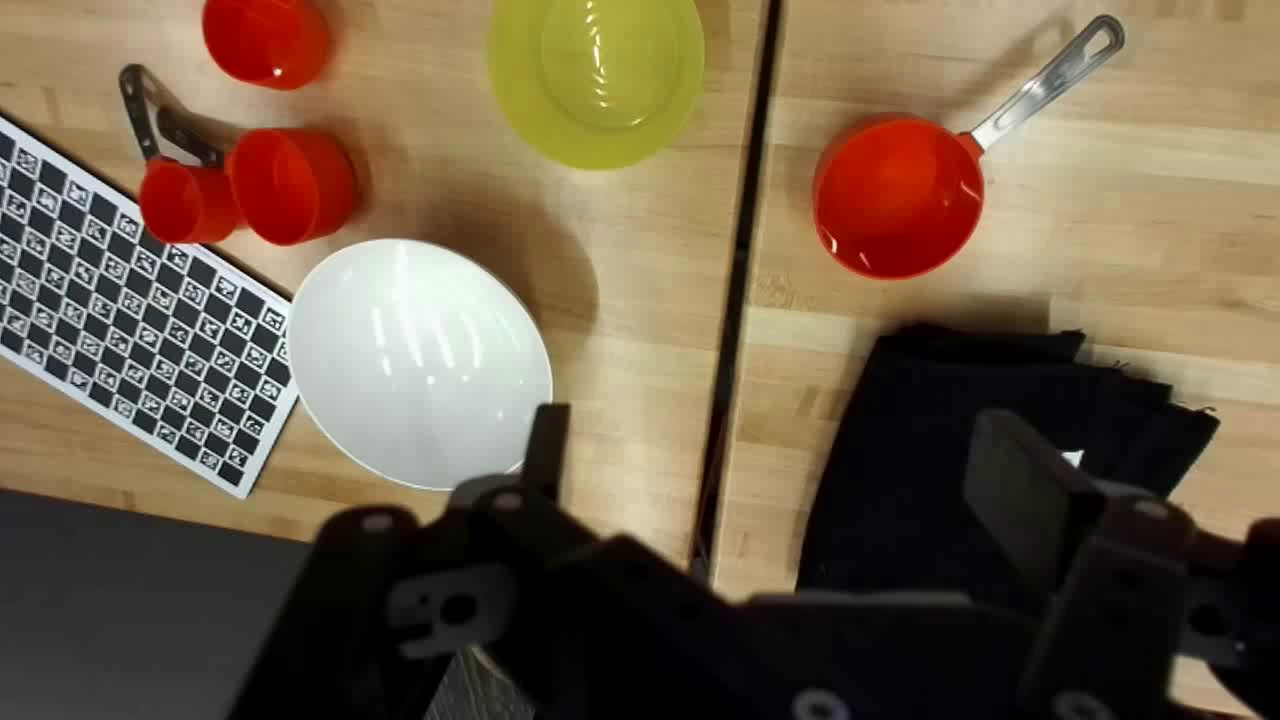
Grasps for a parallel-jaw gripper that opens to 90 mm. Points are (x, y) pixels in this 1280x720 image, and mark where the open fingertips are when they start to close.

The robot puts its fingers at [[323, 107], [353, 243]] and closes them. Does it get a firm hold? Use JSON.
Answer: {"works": false, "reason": "slips"}

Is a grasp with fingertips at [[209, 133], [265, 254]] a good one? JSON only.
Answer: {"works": false, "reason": "slips"}

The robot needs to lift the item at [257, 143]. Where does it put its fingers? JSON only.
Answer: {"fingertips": [[262, 113], [324, 248]]}

